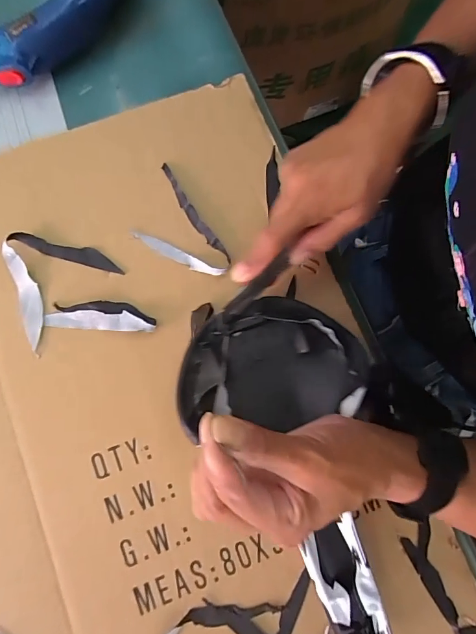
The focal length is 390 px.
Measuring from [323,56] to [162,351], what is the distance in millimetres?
872

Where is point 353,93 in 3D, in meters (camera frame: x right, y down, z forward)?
(0.319, -0.618, 1.092)

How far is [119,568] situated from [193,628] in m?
0.070

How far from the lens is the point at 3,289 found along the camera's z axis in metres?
0.334

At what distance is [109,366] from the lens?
0.328 metres

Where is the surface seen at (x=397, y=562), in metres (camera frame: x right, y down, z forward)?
(0.122, 0.187, 0.301)

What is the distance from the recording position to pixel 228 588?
0.297 metres

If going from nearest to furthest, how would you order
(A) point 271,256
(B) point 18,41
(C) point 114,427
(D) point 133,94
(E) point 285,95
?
1. (A) point 271,256
2. (C) point 114,427
3. (B) point 18,41
4. (D) point 133,94
5. (E) point 285,95

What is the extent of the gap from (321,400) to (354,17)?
0.870 m

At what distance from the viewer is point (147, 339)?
1.086 feet

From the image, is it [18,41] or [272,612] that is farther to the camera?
[18,41]

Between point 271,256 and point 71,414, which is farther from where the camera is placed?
point 71,414

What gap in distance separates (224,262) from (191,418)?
0.137m

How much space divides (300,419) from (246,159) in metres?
0.237

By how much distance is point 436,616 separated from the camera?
11.72 inches

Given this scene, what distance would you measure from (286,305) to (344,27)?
808 millimetres

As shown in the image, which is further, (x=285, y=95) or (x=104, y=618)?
(x=285, y=95)

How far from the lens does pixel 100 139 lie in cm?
36.0

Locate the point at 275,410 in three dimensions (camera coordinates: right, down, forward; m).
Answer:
(0.029, 0.071, 0.299)

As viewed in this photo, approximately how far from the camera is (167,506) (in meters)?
0.308

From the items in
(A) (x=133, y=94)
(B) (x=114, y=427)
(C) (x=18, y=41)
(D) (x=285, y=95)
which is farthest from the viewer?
(D) (x=285, y=95)

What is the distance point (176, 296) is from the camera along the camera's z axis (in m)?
0.337

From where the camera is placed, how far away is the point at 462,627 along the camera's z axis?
11.66 inches
